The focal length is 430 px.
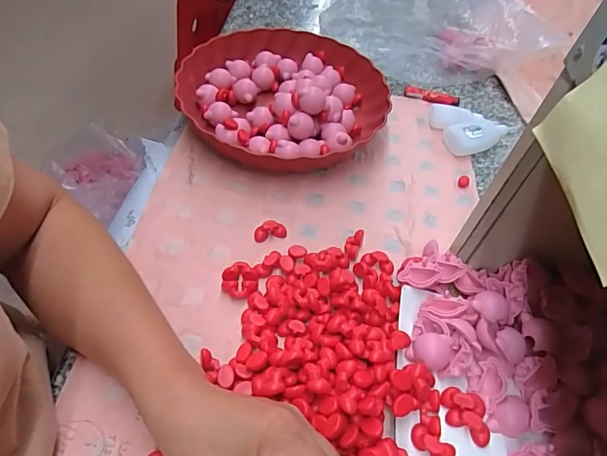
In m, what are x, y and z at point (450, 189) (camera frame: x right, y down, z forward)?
(0.166, -0.043, 0.482)

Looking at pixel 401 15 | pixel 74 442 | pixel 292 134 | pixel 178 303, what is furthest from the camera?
pixel 401 15

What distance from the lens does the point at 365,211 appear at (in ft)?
1.493

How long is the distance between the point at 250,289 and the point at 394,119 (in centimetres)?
30.9

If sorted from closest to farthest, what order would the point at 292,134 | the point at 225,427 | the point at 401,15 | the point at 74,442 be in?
the point at 225,427 → the point at 74,442 → the point at 292,134 → the point at 401,15

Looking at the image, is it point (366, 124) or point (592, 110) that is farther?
point (366, 124)

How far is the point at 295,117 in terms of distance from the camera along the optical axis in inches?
18.41

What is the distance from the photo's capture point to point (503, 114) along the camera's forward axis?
0.582 m

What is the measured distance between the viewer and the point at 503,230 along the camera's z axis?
34.8 centimetres

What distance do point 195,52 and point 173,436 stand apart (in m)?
0.446

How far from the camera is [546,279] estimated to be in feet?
1.167

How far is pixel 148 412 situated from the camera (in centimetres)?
25.9

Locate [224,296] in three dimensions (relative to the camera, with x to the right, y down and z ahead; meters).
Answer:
(-0.070, 0.060, 0.377)

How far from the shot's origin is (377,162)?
0.501 meters

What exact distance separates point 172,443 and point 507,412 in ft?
0.776

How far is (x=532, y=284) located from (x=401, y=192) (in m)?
0.167

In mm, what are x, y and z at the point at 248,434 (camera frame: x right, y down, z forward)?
(-30, 115, 238)

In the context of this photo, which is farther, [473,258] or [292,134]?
[292,134]

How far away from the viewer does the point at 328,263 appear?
394 millimetres

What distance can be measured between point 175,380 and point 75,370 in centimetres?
11.3

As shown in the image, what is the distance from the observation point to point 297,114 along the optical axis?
46.8 centimetres

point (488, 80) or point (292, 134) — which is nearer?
point (292, 134)

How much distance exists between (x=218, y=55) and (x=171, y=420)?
1.488ft
